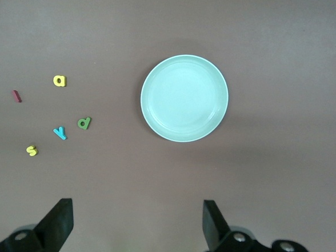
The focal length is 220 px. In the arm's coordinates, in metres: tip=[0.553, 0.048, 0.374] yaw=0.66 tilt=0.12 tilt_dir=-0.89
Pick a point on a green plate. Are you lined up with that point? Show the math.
Green plate: pixel (185, 99)
Spot straight below the gripper: (147, 114)
Offset right in the picture ≈ 0.088 m
Offset up in the picture ≈ 0.033 m
Picture right, in the arm's axes = (cos(yaw), sin(yaw)) = (cos(0.66), sin(0.66)) = (0.790, 0.613)
Picture up, in the arm's axes = (-sin(yaw), cos(yaw)) = (-0.613, 0.790)
Move = offset right · picture right + offset up · picture up = 0.088 · (0.790, 0.613) + 0.033 · (-0.613, 0.790) = (0.049, 0.080) m
New position = tip + move = (0.553, 0.048) + (0.049, 0.080) = (0.602, 0.128) m
Length of the move = √(0.049² + 0.080²) = 0.094 m
Lined up (within 0.02 m)? 0.094 ≥ 0.02, so no
